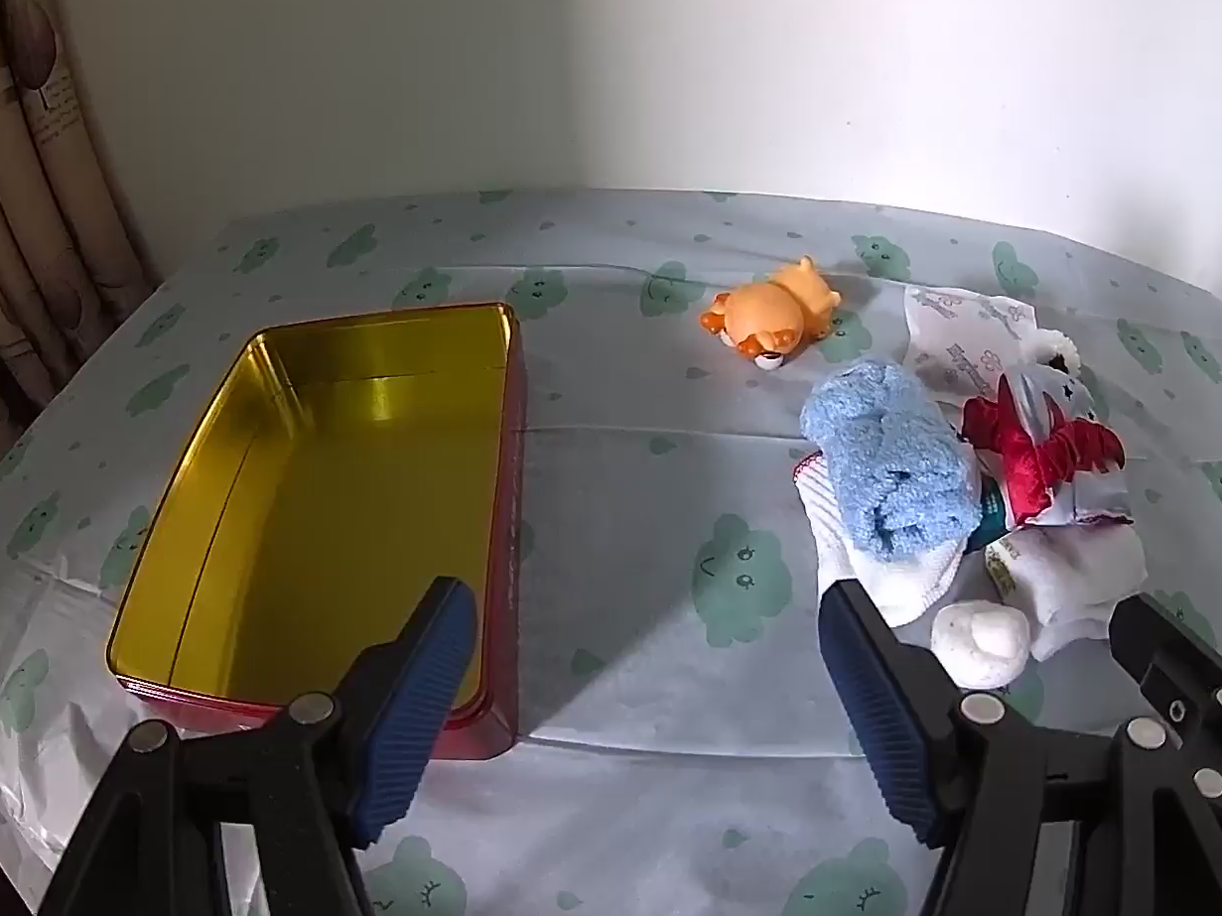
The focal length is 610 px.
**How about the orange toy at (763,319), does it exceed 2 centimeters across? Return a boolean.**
true

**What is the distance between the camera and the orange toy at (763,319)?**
about 34.2 centimeters

